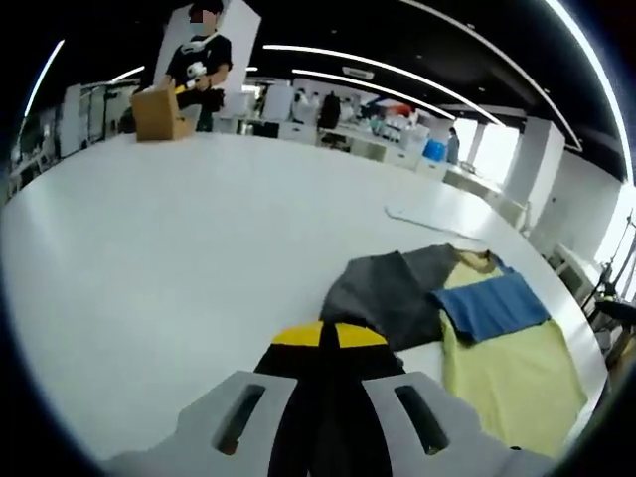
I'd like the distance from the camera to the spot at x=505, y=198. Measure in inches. 87.2 in.
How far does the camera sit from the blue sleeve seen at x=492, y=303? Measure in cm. 23.3 cm.
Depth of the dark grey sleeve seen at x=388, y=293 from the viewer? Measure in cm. 21.6 cm.
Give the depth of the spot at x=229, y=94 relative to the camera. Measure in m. 1.839 m.
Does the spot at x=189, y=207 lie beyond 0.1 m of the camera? Yes.
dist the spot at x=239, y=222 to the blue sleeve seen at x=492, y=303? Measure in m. 0.397 m.
